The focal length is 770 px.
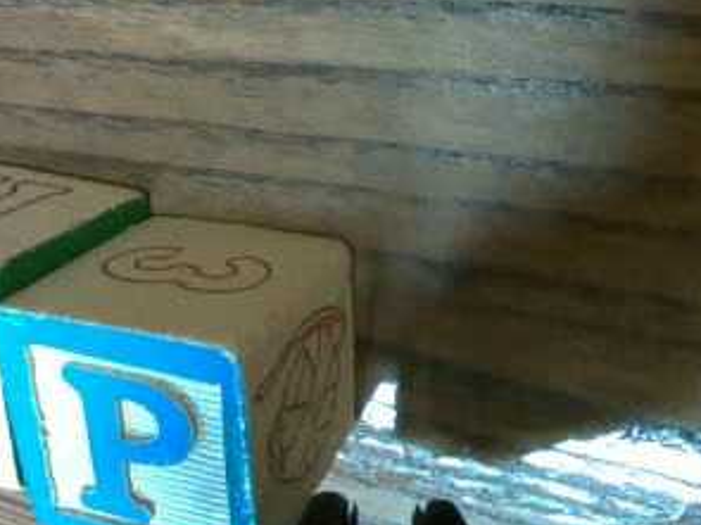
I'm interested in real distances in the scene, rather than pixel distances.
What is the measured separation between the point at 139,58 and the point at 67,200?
0.80 inches

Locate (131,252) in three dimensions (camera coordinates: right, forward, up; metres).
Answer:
(-0.026, 0.095, 0.001)

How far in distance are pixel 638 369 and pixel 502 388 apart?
0.057 feet

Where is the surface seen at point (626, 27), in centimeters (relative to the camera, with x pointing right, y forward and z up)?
(2.9, 7.9, 2.5)

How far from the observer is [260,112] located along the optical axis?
0.10 m

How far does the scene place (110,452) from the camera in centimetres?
8.4

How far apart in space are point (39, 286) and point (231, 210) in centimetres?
2.7

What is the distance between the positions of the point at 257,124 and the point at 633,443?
63mm

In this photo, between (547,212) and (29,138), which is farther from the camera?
(29,138)

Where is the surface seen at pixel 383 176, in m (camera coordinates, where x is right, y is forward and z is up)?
(0.004, 0.095, 0.011)

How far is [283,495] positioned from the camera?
0.288 ft

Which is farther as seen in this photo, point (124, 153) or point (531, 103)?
point (124, 153)

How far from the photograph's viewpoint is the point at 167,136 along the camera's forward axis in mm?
104

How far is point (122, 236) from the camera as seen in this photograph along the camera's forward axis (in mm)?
100

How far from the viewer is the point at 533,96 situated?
85mm

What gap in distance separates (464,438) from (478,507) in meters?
0.01

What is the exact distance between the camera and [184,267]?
9.2 centimetres

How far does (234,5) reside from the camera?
93 millimetres

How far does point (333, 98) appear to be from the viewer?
0.306 feet

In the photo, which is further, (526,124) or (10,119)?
(10,119)
